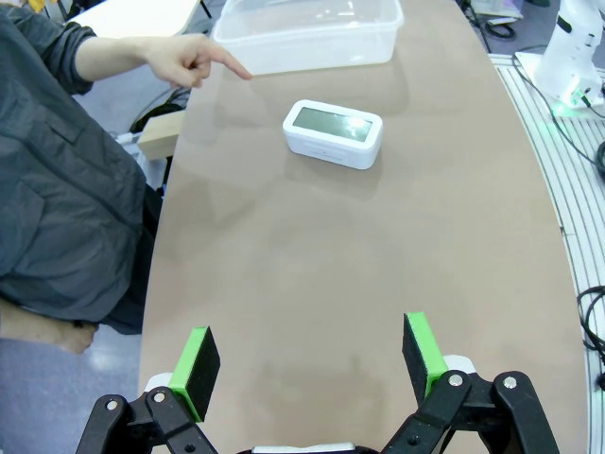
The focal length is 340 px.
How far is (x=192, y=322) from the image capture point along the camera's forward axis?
0.425 m

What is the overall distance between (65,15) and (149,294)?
13.284ft

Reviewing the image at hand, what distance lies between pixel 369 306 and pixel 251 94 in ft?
1.378

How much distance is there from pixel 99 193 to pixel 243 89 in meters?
0.314

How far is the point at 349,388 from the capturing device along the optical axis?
0.366 m

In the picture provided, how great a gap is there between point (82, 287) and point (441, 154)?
1.942 feet

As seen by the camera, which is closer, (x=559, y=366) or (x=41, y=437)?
(x=559, y=366)

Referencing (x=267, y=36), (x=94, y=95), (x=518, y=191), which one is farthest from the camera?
(x=94, y=95)

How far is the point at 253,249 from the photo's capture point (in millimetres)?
456

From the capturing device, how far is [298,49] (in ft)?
1.735

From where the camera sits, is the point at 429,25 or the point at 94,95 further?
the point at 94,95

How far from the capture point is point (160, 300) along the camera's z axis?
0.443 meters

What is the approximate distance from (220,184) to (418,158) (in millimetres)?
298

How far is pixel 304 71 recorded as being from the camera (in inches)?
23.09

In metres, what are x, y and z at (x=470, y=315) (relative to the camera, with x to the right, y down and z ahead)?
(0.202, 0.102, 0.379)

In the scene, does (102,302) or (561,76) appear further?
(561,76)

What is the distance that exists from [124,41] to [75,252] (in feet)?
1.043

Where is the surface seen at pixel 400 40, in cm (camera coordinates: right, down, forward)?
(19.2, -38.5, 59.7)

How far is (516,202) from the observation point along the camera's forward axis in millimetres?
427

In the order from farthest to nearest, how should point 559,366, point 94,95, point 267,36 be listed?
1. point 94,95
2. point 267,36
3. point 559,366

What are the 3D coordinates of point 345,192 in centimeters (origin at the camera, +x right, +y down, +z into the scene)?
(5.6, -5.5, 47.1)

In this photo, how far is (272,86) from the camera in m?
0.582

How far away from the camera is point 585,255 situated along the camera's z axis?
0.501 m
